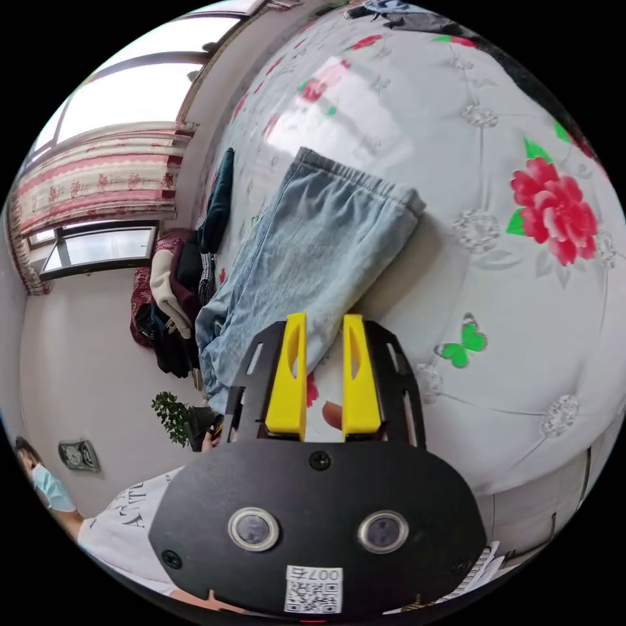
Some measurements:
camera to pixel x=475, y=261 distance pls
81mm.

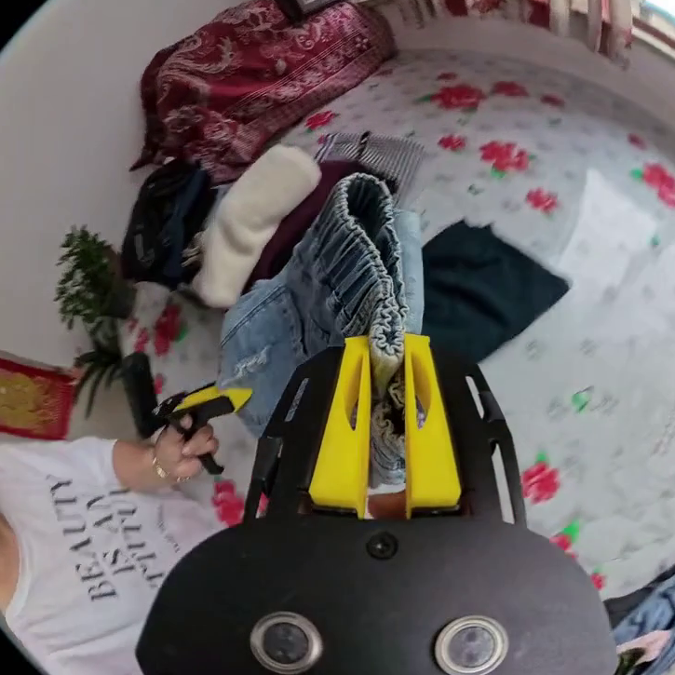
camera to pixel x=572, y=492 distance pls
258mm.

